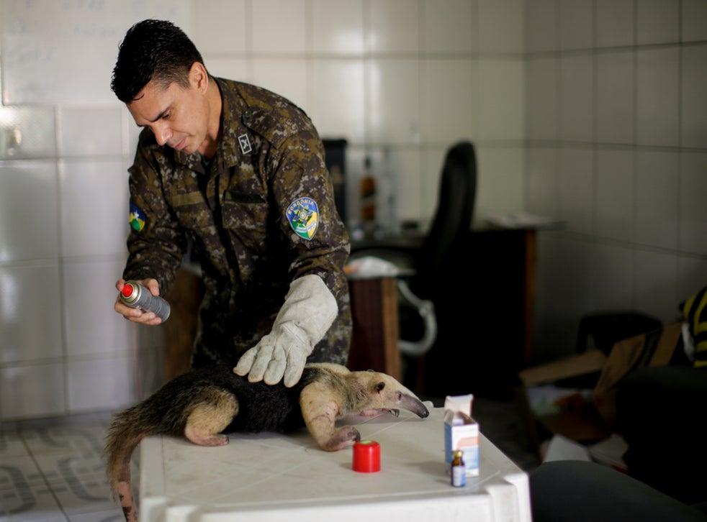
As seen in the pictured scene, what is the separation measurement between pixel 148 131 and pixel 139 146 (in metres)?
0.05

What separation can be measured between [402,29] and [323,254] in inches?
109

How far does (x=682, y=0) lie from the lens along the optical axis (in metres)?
3.34

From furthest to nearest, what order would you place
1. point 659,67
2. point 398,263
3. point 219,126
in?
point 398,263
point 659,67
point 219,126

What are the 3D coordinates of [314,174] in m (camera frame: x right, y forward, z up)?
(-0.09, 1.93, 0.20)

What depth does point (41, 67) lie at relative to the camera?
378cm

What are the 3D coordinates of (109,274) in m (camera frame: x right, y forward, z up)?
(-1.16, 3.99, -0.06)

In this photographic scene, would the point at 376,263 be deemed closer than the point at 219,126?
No

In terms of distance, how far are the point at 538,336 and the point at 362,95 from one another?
5.34ft

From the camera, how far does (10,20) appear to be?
3703mm

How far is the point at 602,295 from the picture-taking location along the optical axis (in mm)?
3971

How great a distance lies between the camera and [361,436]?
1660mm

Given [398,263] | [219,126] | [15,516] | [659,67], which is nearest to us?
[219,126]

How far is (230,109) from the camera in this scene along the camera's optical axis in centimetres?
201

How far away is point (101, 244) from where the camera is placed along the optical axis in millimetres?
3977

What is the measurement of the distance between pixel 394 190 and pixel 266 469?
310cm

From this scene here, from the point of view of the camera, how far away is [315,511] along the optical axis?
130cm

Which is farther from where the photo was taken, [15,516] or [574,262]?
[574,262]

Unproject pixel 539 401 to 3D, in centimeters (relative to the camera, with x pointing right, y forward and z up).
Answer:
(82, 368, -62)

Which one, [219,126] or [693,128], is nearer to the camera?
[219,126]

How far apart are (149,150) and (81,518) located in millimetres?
1420

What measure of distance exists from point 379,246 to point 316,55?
1.13 metres
